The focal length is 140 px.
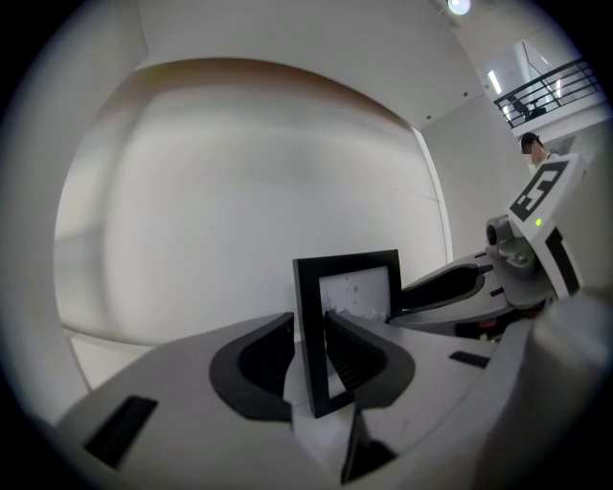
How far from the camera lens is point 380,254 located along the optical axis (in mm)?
134

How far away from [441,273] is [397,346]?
0.134 m

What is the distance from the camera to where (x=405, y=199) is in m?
0.269

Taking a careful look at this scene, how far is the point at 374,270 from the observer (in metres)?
0.129

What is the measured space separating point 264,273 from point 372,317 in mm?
130

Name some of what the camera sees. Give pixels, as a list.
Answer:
- lamp (458, 7)

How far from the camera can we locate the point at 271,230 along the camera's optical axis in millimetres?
179

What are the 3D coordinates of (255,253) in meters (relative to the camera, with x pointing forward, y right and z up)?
(0.170, -0.066, -0.011)

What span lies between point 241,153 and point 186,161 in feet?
0.270

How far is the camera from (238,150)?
17.6 cm

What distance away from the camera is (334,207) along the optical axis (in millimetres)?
212

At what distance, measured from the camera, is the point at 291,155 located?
0.657ft

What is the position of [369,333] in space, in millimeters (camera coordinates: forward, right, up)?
(70, 34, -50)

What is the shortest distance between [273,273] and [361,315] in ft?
0.363

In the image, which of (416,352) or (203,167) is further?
(203,167)

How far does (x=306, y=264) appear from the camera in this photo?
0.114 meters

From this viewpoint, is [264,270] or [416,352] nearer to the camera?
[416,352]
